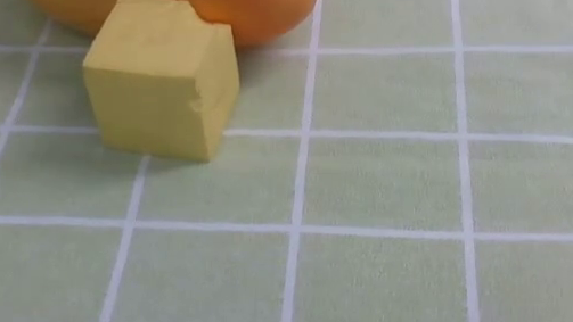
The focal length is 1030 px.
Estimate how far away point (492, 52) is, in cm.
34.7
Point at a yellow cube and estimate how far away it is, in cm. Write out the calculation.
Position in the image: (163, 80)
Edge pixels: (148, 154), (174, 0)
Apparent span = sqrt((174 - 148)^2 + (154 - 0)^2) = 156 px
Actual span ≈ 4.8 cm
Depth = focal length * actual span / apparent span = 1030 * 4.8 / 156 = 31.7 cm
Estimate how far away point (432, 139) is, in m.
0.320
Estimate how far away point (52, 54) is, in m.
0.366
